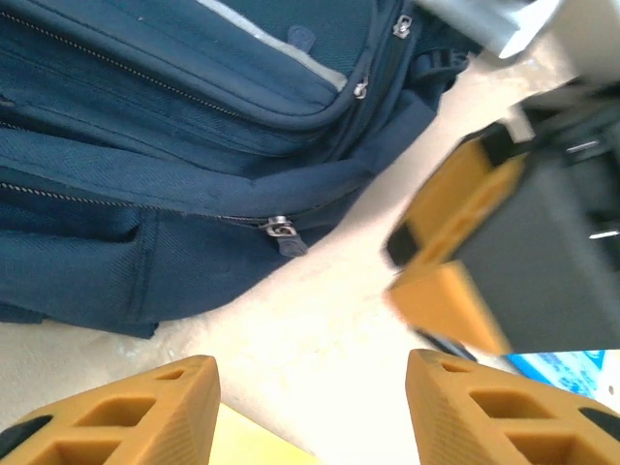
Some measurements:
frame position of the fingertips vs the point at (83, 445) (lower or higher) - Higher.
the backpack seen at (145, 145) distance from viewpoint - 13.6 cm.
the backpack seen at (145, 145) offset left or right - Left: 6.1 cm.
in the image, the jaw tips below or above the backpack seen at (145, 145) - Below.
